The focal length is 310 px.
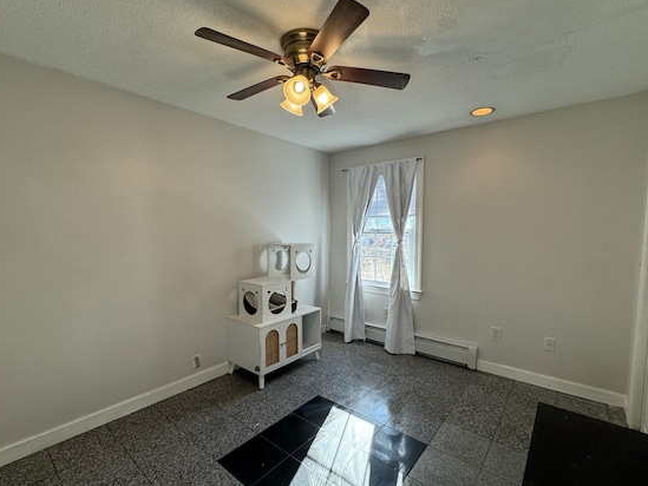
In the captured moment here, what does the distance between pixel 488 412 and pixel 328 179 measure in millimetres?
2877

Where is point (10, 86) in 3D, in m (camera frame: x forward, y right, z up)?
(1.75, -1.75, 0.87)

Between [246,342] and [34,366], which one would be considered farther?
[246,342]

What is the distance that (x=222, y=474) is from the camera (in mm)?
1633

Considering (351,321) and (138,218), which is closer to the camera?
(138,218)

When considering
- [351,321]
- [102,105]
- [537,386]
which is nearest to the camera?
[102,105]

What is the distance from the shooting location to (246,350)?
2635 mm

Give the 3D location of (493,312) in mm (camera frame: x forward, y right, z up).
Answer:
(2757, 1552, -635)

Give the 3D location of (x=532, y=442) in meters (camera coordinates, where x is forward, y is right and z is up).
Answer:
(1.03, 0.73, -0.70)

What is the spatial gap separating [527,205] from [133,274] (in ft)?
10.4

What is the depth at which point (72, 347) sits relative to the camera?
196 cm

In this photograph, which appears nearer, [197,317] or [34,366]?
[34,366]

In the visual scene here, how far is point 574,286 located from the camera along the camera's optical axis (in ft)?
7.82

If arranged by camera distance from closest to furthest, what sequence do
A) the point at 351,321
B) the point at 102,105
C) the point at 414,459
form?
the point at 414,459, the point at 102,105, the point at 351,321

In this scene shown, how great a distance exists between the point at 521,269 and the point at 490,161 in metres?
0.99

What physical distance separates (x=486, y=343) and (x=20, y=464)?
135 inches

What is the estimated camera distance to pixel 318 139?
3267 millimetres

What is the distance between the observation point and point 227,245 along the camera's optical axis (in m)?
2.80

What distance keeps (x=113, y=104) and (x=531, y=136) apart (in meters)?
3.17

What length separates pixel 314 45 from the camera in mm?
1332

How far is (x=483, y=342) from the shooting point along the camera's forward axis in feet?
9.25

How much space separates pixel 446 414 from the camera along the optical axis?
216cm

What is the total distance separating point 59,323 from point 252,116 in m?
2.02
